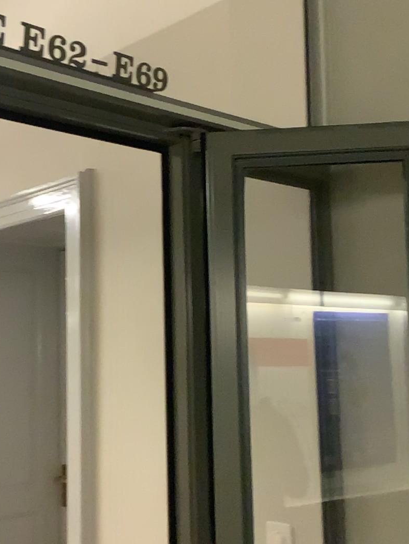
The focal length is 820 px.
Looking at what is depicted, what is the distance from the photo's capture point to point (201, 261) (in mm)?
1644

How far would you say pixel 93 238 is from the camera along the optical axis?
357 cm

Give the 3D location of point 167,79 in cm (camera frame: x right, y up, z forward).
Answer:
(-15, 75, 322)

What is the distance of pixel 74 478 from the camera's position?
11.3 ft

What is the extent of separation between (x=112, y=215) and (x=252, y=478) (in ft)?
5.77

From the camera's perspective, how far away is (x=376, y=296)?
6.55 ft

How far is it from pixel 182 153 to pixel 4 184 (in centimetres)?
263

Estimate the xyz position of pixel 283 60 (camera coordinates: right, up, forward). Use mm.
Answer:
(209, 561, 2194)

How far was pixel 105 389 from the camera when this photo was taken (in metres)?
3.44

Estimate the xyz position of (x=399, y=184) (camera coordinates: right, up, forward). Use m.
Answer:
(0.46, 0.20, 1.94)

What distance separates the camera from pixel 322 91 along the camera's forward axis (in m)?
2.14

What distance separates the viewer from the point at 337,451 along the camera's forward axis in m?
2.02

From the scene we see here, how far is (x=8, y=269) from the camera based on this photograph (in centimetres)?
463

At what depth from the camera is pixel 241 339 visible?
1.57m
